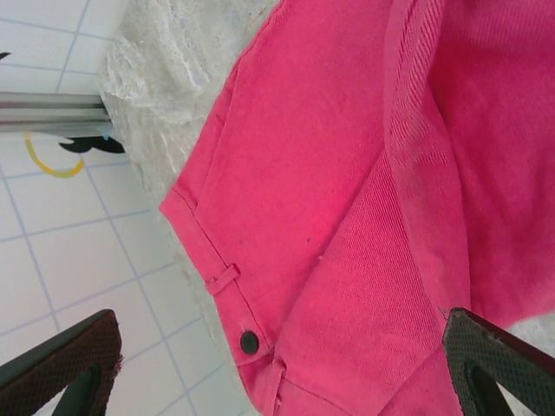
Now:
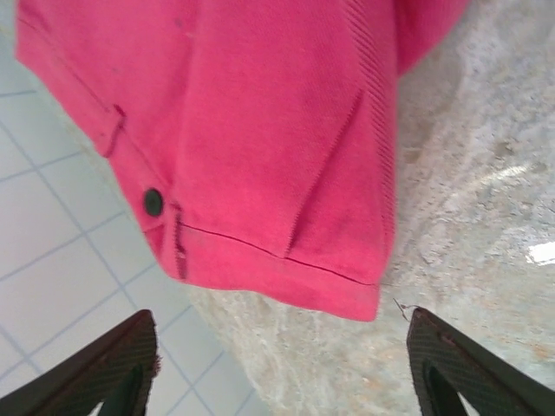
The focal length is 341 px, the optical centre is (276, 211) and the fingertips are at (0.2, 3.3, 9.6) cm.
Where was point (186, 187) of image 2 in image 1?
[295, 354]
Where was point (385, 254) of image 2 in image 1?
out of view
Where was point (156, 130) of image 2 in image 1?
[265, 293]
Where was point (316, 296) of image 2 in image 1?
out of view
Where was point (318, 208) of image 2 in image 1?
[401, 397]
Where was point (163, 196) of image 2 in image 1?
[260, 340]
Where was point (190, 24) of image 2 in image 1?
[320, 248]
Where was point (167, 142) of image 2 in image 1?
[273, 303]
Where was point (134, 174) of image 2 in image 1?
[237, 316]
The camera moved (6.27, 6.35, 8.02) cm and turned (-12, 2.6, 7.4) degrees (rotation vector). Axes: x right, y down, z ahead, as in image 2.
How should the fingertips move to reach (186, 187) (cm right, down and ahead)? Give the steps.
In image 1: (295, 354)
Lens distortion: small
Without the rotation = (295, 354) rotated by (12, -2.6, -7.4) degrees = (291, 273)
Disparity in x = 291 − 186 = 105 px
Pixels from centre = 291 − 276 = 15 px
Depth = (focal length × move right − pixels from centre × move ahead) ÷ disparity = (341 × 6.27 − 15 × 8.02) ÷ 105 = (2138.07 − 120.3) ÷ 105 = 2017.77 ÷ 105 = 19.2 cm
Right of the camera = (x − centre x) × depth ÷ focal length = (186 − 276) × 19.2 ÷ 341 = -5.1 cm
Down from the camera = (y − centre y) × depth ÷ focal length = (187 − 211) × 19.2 ÷ 341 = -1.4 cm
Offset = (right, down, depth) − fingertips = (-5.1, -1.4, 19.2) − (0.2, 3.3, 9.6) = (-5.3, -4.7, 9.6) cm
Between the fingers? no
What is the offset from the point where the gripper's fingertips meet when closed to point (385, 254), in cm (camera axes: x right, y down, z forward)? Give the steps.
In image 1: out of view, so can't triangulate
Depth ≈ 15.0 cm
Right of the camera = (x − centre x) × depth ÷ focal length = (385 − 276) × 15.0 ÷ 341 = 4.8 cm
Down from the camera = (y − centre y) × depth ÷ focal length = (254 − 211) × 15.0 ÷ 341 = 1.9 cm
Offset = (right, down, depth) − fingertips = (4.8, 1.9, 15.0) − (0.2, 3.3, 9.6) = (4.6, -1.4, 5.4) cm
Between the fingers? no
